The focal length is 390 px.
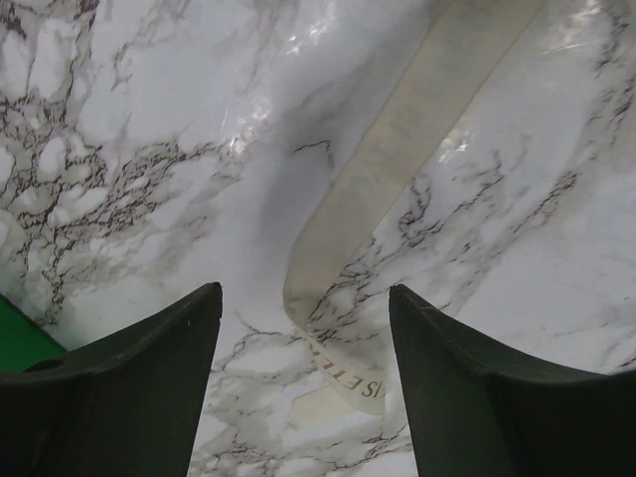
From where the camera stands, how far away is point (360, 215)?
16.7 centimetres

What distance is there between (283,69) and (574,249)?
140mm

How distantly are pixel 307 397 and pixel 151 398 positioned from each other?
0.157 m

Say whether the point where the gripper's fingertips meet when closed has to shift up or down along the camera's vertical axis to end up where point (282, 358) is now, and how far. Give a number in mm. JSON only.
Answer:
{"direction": "down", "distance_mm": 45}

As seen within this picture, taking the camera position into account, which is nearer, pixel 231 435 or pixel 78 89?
pixel 78 89

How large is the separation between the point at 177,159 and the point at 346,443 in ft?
0.665

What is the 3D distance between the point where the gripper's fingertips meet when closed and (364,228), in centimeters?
4.1

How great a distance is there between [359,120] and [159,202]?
3.80 inches

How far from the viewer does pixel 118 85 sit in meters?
0.151

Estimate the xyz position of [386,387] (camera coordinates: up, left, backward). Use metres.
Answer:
(-0.081, -0.037, -0.219)

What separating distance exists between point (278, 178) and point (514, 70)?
9.5 cm

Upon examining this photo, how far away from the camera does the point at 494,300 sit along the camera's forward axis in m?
0.181

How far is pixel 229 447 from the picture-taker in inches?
10.65

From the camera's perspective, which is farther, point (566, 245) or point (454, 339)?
point (566, 245)

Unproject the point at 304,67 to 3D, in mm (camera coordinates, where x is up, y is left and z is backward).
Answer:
(64, 6, -140)

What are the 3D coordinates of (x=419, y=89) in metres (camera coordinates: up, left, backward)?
(0.055, -0.036, -0.139)

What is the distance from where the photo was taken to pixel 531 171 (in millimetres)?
149

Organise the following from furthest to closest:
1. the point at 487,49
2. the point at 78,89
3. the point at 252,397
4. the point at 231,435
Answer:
1. the point at 231,435
2. the point at 252,397
3. the point at 78,89
4. the point at 487,49

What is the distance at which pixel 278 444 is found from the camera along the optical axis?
0.857ft

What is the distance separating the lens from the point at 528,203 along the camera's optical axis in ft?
0.510

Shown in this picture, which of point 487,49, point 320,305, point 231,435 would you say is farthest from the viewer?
point 231,435

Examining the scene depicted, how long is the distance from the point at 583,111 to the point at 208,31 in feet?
0.447

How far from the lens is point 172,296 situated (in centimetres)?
20.4

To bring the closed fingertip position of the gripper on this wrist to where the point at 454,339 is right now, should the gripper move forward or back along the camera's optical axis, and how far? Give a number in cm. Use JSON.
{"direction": "back", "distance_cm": 5.9}

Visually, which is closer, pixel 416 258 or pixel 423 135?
pixel 423 135

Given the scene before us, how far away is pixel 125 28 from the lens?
14.0 cm

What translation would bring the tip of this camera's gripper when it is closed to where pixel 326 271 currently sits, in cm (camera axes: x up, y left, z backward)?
(0.5, -0.9, -3.5)
